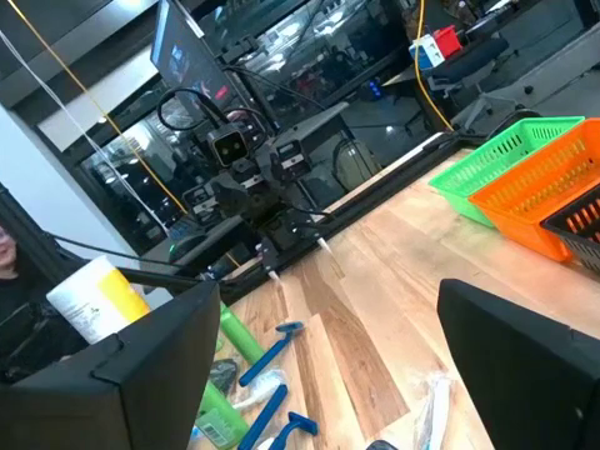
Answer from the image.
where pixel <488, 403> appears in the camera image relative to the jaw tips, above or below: below
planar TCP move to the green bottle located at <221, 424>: left: 8.7 cm, then down: 27.2 cm
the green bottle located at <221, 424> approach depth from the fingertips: 20.9 cm
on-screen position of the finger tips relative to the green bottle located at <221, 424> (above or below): above
